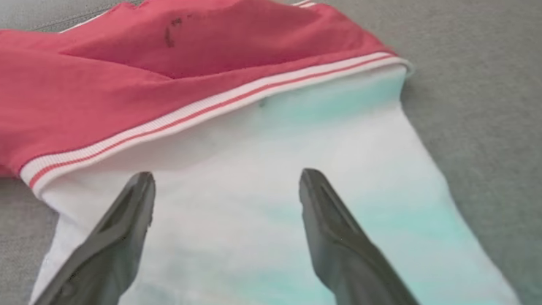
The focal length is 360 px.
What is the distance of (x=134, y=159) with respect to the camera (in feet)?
0.45

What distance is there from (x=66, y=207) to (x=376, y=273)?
0.352 feet

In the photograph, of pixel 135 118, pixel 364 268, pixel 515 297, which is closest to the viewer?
pixel 364 268

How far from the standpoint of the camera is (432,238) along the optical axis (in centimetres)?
11.2

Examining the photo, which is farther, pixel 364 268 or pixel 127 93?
pixel 127 93

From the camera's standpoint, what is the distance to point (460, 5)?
214 millimetres

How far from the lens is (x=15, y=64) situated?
0.16 meters

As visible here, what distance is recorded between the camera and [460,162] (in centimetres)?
13.4

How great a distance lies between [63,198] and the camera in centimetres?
12.4

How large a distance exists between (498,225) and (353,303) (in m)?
0.07

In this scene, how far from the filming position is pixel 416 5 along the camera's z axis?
0.727 ft

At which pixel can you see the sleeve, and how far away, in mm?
(228, 255), 115 mm

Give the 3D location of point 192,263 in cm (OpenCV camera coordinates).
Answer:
(-2.5, 3.6, 11.3)

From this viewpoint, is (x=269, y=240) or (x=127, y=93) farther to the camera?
(x=127, y=93)

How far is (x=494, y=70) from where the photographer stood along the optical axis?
6.60 inches

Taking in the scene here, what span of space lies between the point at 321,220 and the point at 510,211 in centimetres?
7.0

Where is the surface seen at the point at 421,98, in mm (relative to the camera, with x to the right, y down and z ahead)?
(62, -23, 160)

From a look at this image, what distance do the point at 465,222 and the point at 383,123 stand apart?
0.05m
